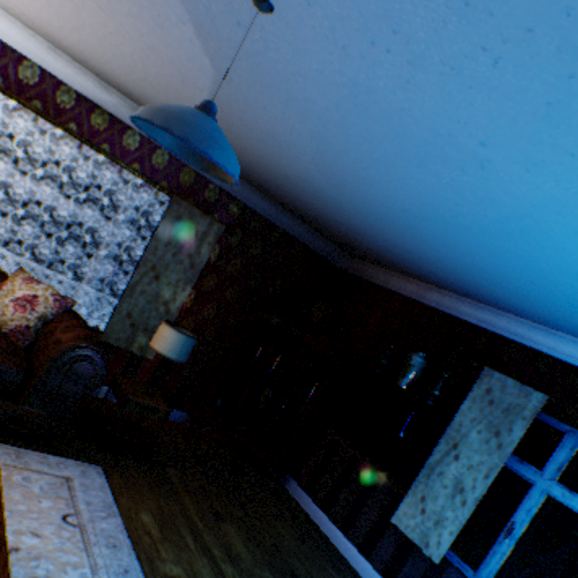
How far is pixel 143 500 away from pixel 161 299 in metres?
2.63

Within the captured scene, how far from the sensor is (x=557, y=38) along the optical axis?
1.55 metres

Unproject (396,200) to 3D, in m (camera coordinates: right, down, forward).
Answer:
(0.76, -0.58, 3.81)

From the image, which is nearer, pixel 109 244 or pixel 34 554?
pixel 34 554

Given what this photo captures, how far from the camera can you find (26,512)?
3.43 metres

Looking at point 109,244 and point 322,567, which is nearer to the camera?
point 322,567

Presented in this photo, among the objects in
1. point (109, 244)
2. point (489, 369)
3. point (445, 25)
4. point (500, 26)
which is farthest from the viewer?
point (109, 244)

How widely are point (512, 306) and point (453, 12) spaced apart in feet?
12.3

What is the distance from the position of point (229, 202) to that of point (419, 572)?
4.73 meters

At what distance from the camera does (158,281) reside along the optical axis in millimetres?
6315

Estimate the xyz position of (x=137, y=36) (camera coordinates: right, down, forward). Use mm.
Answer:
(-968, -1559, 3621)

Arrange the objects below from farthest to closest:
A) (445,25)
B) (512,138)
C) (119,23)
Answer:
(119,23), (512,138), (445,25)

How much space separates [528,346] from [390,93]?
11.9 ft

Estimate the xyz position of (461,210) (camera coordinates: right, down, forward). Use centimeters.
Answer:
(104, -44, 325)

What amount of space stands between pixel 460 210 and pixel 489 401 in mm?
2552

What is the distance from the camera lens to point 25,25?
203 inches

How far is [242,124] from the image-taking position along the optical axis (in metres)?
4.19

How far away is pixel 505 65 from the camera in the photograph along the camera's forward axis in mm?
1783

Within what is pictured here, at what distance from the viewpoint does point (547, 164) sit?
219 cm

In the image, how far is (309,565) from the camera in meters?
4.86

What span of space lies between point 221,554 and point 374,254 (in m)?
3.82

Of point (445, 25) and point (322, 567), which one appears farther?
point (322, 567)

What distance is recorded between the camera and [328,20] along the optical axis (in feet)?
7.01
